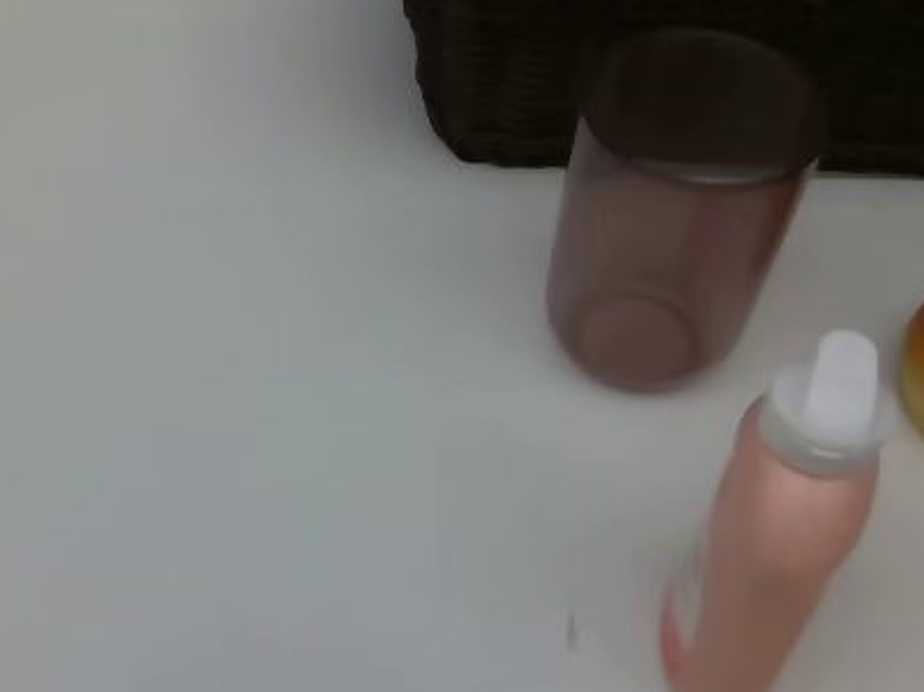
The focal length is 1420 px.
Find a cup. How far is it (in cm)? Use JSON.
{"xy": [702, 125], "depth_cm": 40.0}
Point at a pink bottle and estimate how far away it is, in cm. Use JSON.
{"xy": [796, 493], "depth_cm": 32.9}
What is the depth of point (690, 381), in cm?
46.8
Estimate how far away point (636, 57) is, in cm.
41.6
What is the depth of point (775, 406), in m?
0.329
